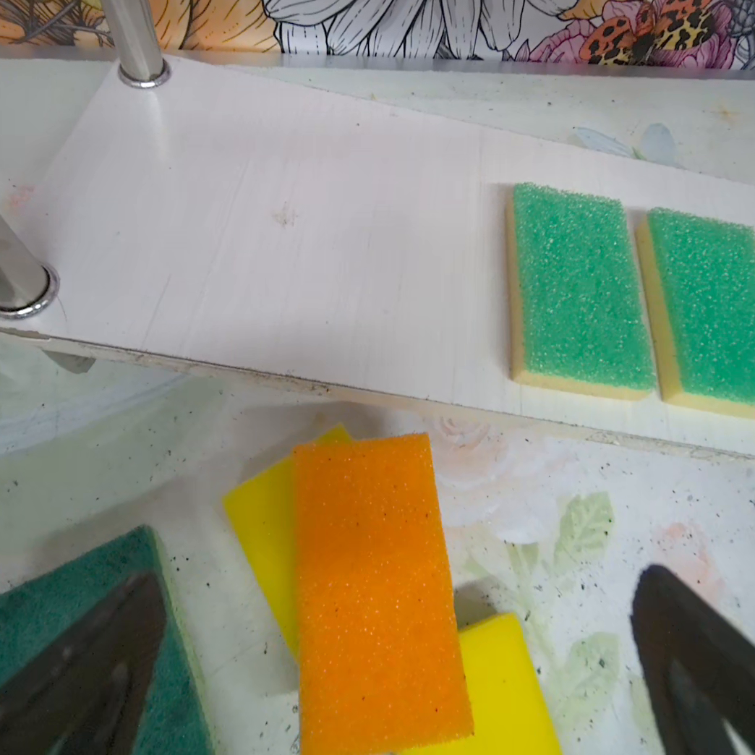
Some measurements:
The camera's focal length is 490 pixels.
### If this image were mirrored top-to-bottom, would the green sponge located at (580, 341) then be to the right or left of the orange sponge located at (382, 685)?
right

### If the robot pushed the orange sponge located at (382, 685) sideways toward the yellow sponge located at (513, 742), would it push to the left or right, as seen by the camera?
right

### If rows were numbered upward starting from the bottom edge, which of the orange sponge located at (382, 685) or the green sponge located at (580, 341) would be in a lower-numbered row?
the orange sponge

